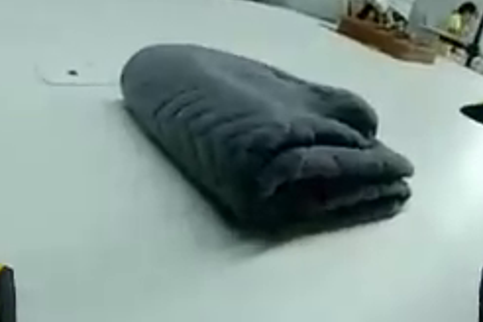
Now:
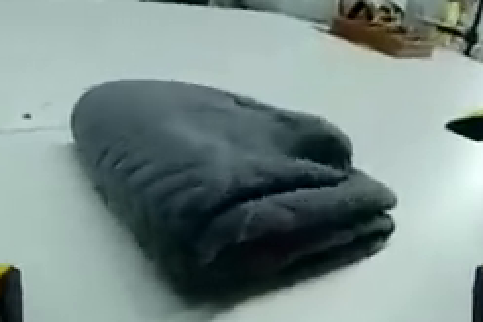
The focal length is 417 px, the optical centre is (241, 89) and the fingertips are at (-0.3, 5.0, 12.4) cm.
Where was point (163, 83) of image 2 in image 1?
[209, 50]
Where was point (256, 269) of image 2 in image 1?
[302, 210]
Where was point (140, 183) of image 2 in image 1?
[205, 126]
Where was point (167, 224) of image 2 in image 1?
[234, 159]
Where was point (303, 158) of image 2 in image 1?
[340, 121]
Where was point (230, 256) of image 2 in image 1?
[286, 192]
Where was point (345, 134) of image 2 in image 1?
[371, 108]
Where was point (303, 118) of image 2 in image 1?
[335, 92]
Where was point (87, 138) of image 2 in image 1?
[138, 94]
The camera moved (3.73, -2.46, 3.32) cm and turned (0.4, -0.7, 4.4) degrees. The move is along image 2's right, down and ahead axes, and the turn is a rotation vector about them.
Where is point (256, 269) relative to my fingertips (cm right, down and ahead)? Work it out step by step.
In image 1: (302, 210)
Lens distortion: large, but it mostly cancels out here
Without the rotation = (302, 210) rotated by (-0.4, 0.7, -4.4) degrees = (317, 208)
Disparity in x = 317 - 256 = 61 px
Pixels from centre = 317 - 241 = 76 px
Depth = (focal length * move right - pixels from centre * move ahead) / disparity = (417 * 3.73 - 76 * 3.32) / 61 = (1555.41 - 252.32) / 61 = 1303.09 / 61 = 21.4 cm
Right of the camera ≈ 0.8 cm
Down from the camera ≈ 10.0 cm
From the fingertips = (right, down, depth) - fingertips = (0.8, 10.0, 21.4) - (-0.3, 5.0, 12.4) = (1.1, 5.0, 9.0) cm
Between the fingers? no
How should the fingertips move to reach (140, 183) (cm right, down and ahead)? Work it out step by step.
In image 1: (205, 126)
Lens distortion: small
Without the rotation = (205, 126) rotated by (-0.4, 0.7, -4.4) degrees = (213, 131)
Disparity in x = 213 - 140 = 73 px
Pixels from centre = 213 - 241 = -28 px
Depth = (focal length * move right - pixels from centre * move ahead) / disparity = (417 * 3.73 - (-28) * 3.32) / 73 = (1555.41 - (-92.96)) / 73 = 1648.37 / 73 = 22.6 cm
Right of the camera ≈ -5.7 cm
Down from the camera ≈ 5.3 cm
From the fingertips = (right, down, depth) - fingertips = (-5.7, 5.3, 22.6) - (-0.3, 5.0, 12.4) = (-5.4, 0.3, 10.2) cm
Between the fingers? no
